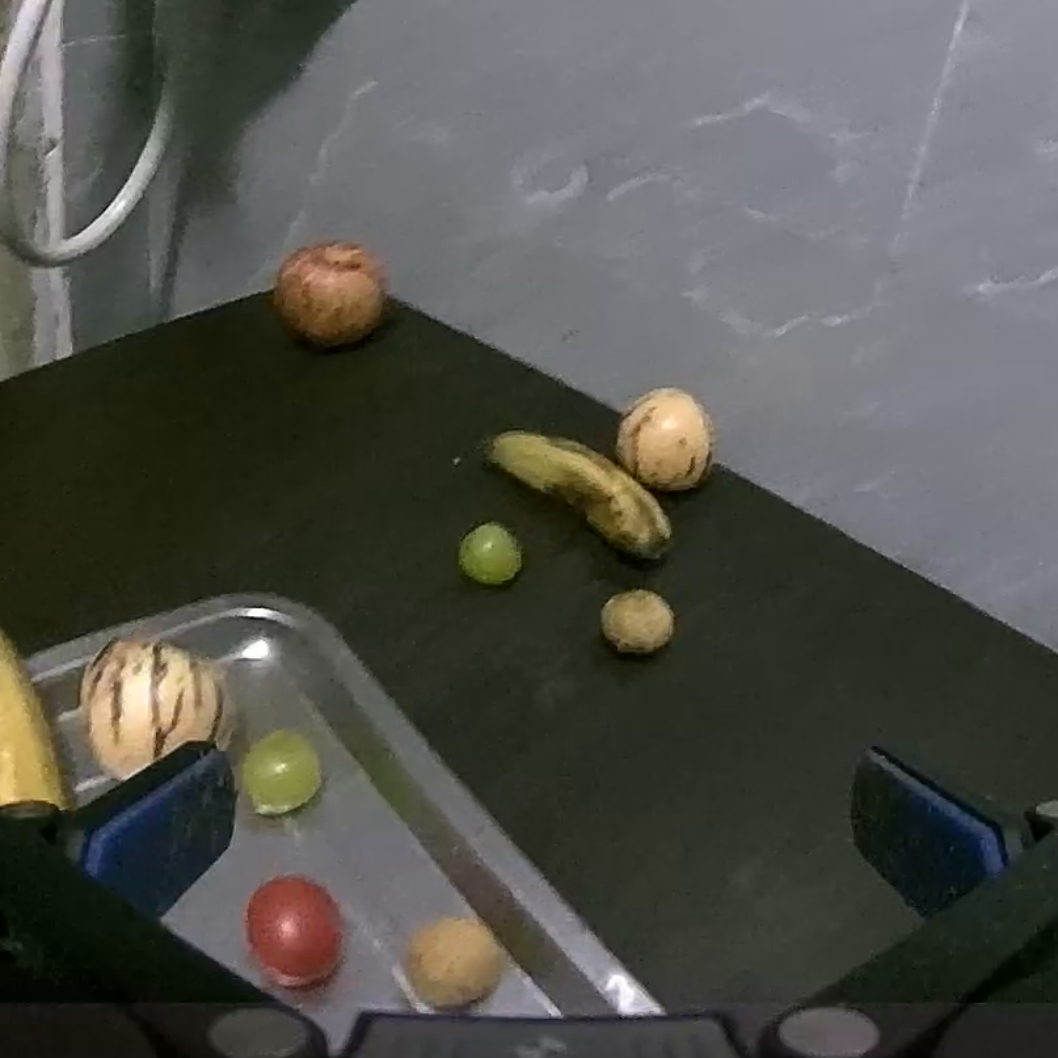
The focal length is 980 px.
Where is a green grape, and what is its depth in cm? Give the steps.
Pixel: (282, 770)
Opposite edges: (258, 740), (302, 805)
Size in the image = sqrt((302 - 258)^2 + (805 - 740)^2) = 78 px
Real size: about 2.6 cm
Distance = focal length * real size / size in the image = 980 * 2.6 / 78 = 32.7 cm
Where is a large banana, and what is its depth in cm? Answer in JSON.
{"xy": [559, 468], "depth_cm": 46.9}
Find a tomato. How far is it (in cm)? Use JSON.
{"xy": [289, 924], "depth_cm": 25.4}
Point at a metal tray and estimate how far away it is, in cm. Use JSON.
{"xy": [399, 842], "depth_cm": 31.2}
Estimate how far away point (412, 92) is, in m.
0.573
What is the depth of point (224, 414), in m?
0.499
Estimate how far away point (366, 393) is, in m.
0.542
